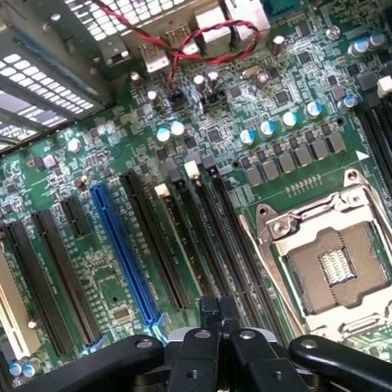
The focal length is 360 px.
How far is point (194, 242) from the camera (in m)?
0.218
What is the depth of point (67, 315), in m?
0.229
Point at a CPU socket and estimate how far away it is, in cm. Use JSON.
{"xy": [335, 266], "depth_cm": 21.3}
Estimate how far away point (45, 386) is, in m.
0.081
